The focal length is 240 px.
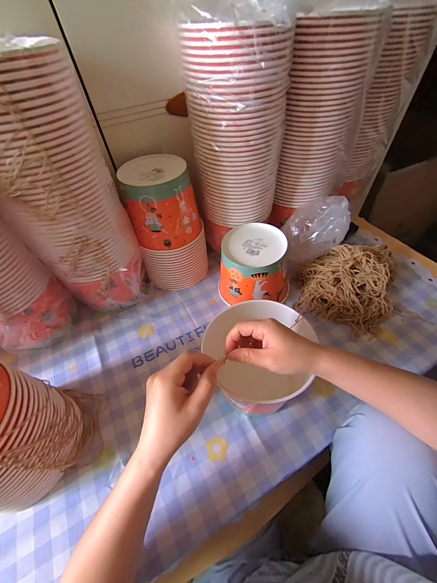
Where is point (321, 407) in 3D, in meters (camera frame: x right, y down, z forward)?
(0.178, 0.200, 0.418)

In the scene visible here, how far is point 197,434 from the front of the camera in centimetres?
40.5

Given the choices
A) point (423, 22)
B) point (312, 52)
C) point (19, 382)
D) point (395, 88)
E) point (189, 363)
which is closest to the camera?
point (189, 363)

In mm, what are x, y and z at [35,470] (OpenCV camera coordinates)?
(-242, 237, 321)

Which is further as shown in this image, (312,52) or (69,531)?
(312,52)

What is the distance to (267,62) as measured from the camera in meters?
0.328

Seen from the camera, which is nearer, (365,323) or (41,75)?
(41,75)

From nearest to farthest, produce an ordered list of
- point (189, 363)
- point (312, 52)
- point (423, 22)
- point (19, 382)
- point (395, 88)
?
point (189, 363) → point (19, 382) → point (312, 52) → point (423, 22) → point (395, 88)

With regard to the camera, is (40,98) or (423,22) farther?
(423,22)

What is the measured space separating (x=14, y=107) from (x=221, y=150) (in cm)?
27.5

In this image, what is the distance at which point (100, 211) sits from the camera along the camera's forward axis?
1.253ft

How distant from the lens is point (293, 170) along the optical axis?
1.707 ft

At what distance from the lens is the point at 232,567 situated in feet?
1.235

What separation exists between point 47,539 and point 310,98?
2.590 ft

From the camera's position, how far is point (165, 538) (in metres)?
0.325

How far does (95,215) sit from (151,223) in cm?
10.7

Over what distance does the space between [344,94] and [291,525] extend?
0.852 m

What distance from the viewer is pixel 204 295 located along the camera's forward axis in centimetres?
59.5

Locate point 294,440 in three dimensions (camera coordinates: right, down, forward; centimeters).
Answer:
(12.2, 24.0, 39.2)

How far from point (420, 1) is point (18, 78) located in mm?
606

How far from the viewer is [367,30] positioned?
14.01 inches

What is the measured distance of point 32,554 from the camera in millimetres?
325

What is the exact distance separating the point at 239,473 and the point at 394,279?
1.776ft
